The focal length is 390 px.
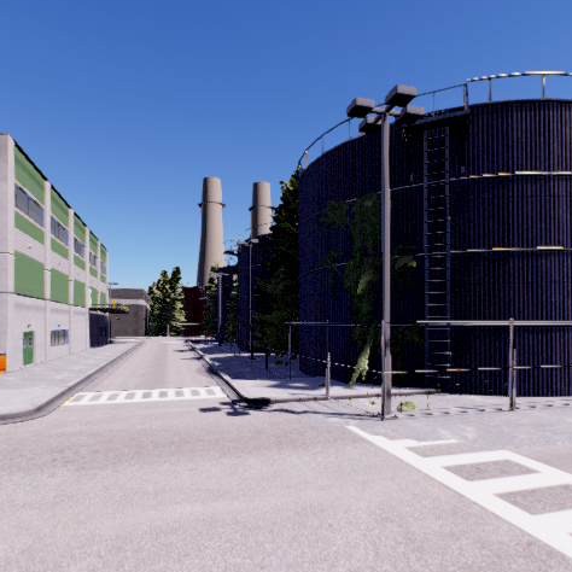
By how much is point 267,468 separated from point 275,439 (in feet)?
6.93

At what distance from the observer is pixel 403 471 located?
26.4 feet

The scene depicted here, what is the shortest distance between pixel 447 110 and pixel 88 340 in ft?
150

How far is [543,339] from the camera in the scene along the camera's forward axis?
1616 centimetres

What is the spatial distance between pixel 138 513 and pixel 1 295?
929 inches

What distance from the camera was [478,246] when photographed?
55.1 feet

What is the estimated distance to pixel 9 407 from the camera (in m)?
12.8

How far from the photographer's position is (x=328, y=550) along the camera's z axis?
509 cm

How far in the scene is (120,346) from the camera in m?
53.3

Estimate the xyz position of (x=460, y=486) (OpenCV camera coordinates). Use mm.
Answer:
(3360, 3900, 7285)

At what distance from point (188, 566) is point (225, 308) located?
189 feet

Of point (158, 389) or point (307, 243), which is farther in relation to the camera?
point (307, 243)

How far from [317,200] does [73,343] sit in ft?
103

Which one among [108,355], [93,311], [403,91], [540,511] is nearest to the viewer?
[540,511]

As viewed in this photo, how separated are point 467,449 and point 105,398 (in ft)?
45.0

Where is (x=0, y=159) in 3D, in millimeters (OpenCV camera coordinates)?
(-18045, -7867, 24435)

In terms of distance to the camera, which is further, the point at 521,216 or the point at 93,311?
the point at 93,311

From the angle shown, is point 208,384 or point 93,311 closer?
point 208,384

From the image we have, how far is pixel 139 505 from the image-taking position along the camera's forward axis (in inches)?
250

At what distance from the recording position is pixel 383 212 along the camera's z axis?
12.9m

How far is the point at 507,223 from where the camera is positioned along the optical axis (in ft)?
54.7

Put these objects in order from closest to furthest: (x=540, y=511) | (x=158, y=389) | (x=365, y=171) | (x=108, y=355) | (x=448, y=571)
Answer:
(x=448, y=571) → (x=540, y=511) → (x=158, y=389) → (x=365, y=171) → (x=108, y=355)

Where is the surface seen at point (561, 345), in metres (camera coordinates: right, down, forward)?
(11.29, 2.52, 16.19)
